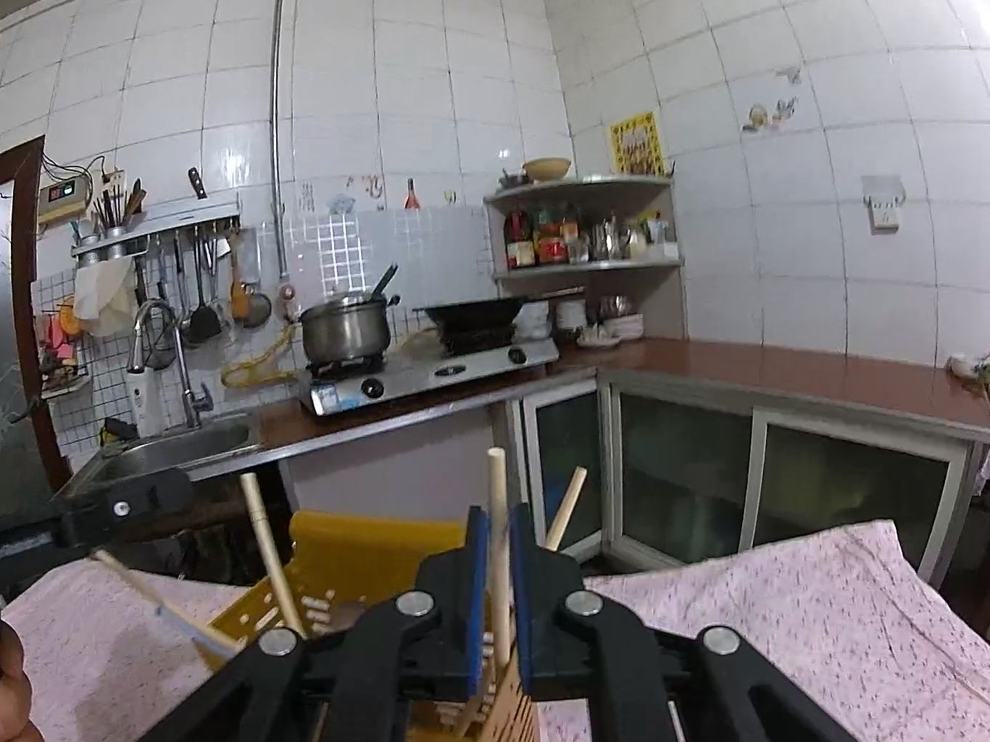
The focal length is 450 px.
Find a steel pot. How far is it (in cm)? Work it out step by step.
Pixel: (346, 328)
Opposite edges: (347, 295), (356, 360)
Apparent span = sqrt((356 - 347)**2 + (360 - 295)**2) = 66 px
Physical span ~ 16.8 cm
Depth = focal length * physical span / apparent span = 450 * 16.8 / 66 = 114.5 cm
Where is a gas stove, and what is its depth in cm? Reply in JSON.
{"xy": [406, 374], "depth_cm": 107.3}
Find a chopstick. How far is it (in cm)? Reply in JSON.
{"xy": [213, 639], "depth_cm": 15.6}
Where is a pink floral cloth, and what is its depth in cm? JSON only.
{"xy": [833, 606], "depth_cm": 25.7}
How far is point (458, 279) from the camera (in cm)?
167.6
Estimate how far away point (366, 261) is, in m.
1.467
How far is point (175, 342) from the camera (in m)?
1.050
